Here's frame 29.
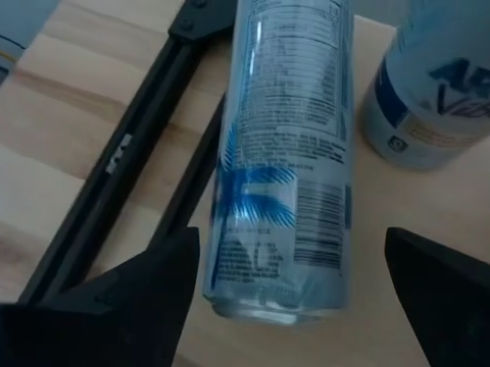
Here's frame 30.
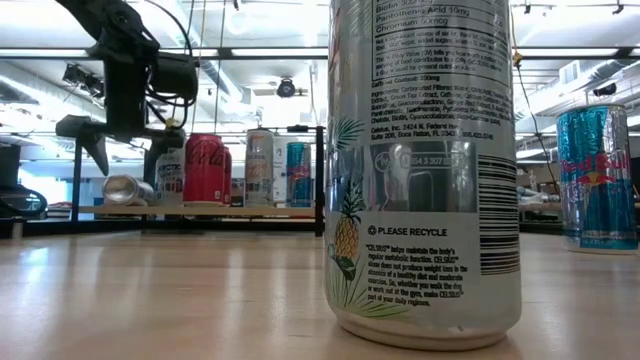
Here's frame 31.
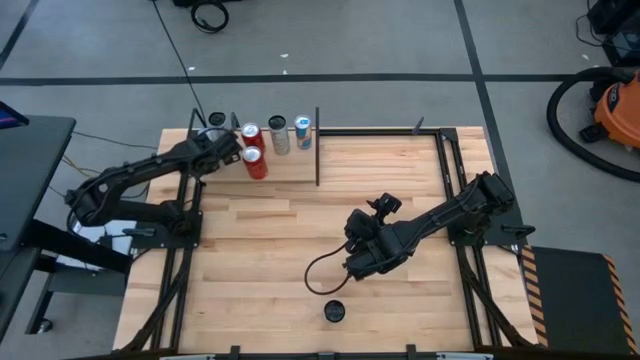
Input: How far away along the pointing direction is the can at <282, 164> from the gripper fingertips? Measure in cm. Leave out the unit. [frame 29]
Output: 1.3
